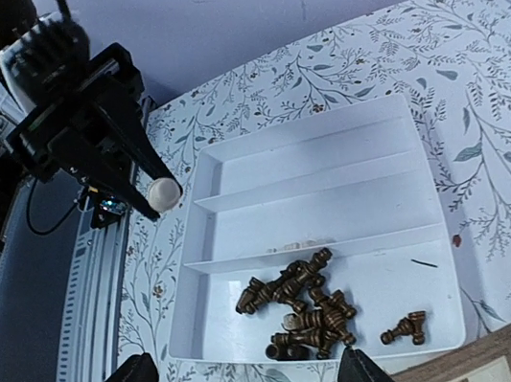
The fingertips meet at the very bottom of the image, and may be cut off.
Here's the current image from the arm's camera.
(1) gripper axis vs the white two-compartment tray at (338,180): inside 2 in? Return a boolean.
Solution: False
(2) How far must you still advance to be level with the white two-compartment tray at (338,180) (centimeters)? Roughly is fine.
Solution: 25 cm along the approach axis.
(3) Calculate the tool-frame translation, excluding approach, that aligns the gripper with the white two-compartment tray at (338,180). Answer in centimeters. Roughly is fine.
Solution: Move the gripper 10 cm to the right and 3 cm down.
